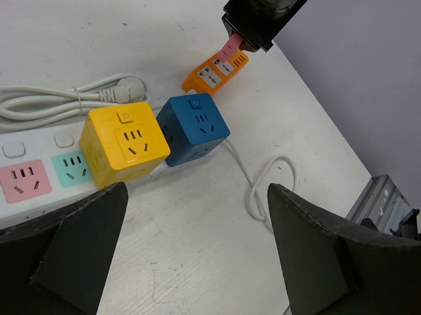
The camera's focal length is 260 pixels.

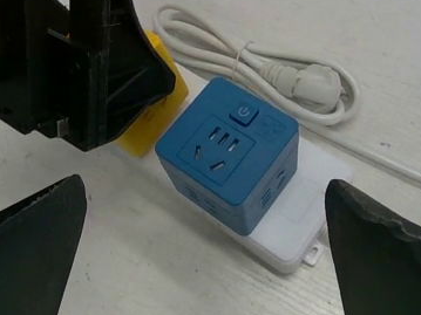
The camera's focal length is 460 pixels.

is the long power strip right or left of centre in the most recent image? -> right
